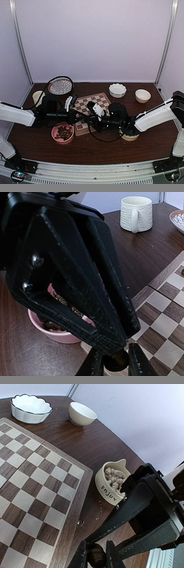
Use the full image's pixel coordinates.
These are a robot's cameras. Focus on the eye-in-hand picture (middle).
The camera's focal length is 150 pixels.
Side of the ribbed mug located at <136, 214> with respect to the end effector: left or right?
Right
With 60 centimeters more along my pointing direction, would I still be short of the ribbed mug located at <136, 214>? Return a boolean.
False
